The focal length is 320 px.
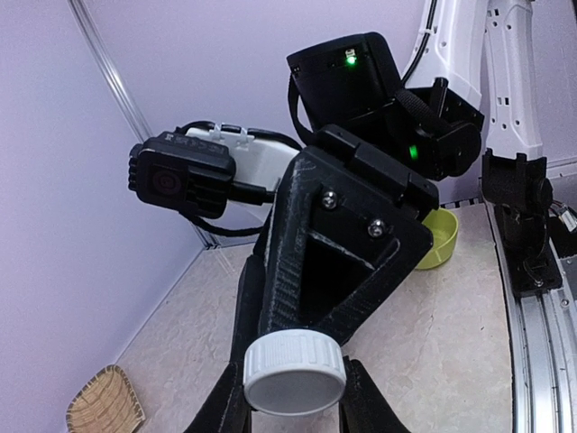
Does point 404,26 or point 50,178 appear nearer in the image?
point 404,26

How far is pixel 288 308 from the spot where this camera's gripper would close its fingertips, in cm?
2.2

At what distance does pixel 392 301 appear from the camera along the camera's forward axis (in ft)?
1.389

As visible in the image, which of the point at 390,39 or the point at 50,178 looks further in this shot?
the point at 50,178

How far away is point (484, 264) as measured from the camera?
391mm

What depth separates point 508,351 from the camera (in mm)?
272

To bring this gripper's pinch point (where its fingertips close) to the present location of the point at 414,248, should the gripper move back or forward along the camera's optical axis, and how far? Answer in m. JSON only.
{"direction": "forward", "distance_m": 0.023}

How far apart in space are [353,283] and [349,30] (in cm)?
52.4

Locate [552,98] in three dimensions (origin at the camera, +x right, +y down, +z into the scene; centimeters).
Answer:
(47.7, -21.5, 41.2)

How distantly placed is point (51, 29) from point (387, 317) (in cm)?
96.4

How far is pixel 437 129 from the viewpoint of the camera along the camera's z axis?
0.196 metres

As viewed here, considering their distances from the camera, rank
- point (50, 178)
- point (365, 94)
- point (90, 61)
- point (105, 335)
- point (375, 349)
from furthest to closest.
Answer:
point (90, 61) → point (105, 335) → point (50, 178) → point (375, 349) → point (365, 94)

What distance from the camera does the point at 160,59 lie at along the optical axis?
2.148 ft

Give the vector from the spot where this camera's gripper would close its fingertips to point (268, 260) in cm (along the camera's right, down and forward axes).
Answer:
(-0.9, -3.6, 1.6)

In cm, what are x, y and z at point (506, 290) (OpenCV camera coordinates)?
(27.9, 9.4, 33.8)

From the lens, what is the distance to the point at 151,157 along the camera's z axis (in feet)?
0.451

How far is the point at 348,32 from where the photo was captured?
499mm

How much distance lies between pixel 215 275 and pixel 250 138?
598 millimetres

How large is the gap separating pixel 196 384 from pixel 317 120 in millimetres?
438

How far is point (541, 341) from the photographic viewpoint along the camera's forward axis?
10.04 inches

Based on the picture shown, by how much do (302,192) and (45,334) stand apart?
662mm

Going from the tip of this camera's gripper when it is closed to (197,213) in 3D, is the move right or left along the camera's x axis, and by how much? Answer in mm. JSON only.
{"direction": "left", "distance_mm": 48}

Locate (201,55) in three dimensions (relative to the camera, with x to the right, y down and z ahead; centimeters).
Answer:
(-19.3, -35.3, 61.8)

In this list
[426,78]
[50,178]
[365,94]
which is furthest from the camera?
[50,178]

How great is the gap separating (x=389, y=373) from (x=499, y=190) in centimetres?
25.3

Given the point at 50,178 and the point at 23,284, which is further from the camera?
the point at 50,178

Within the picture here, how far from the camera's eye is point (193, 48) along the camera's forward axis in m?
0.613
